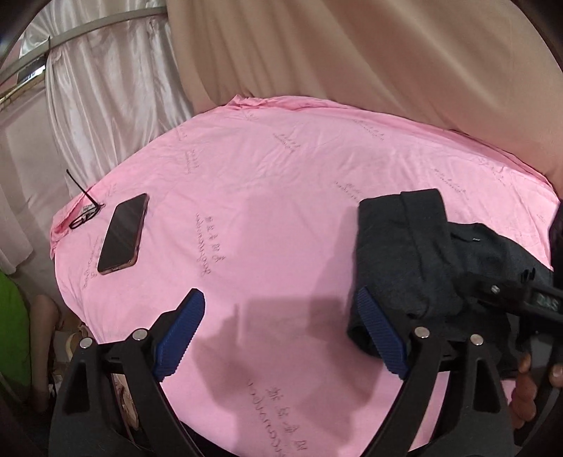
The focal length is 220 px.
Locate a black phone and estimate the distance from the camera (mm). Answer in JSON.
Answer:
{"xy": [123, 234], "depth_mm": 272}

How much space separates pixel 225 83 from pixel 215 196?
1.565 feet

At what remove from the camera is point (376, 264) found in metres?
0.183

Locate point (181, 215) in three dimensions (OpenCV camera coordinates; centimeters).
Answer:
(-14.6, -2.2, 29.6)

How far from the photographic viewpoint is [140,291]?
0.212m

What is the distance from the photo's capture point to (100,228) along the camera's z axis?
0.974 ft

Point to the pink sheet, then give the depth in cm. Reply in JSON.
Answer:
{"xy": [264, 176], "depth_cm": 34.3}

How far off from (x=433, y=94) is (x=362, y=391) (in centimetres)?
55.8

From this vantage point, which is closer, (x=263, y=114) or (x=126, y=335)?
(x=126, y=335)

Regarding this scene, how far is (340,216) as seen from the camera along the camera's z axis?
0.269m

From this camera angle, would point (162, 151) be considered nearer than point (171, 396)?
No

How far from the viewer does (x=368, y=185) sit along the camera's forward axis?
306mm

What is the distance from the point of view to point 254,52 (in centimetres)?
43.8

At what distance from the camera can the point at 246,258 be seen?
0.237 metres

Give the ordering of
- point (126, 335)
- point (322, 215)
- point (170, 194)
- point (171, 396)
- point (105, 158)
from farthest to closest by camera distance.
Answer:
point (105, 158) → point (170, 194) → point (322, 215) → point (126, 335) → point (171, 396)

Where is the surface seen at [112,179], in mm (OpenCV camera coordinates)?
(-422, -127, 412)

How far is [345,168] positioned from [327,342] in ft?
0.896

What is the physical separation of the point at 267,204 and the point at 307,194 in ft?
0.195

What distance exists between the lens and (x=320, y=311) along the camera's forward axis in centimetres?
18.7
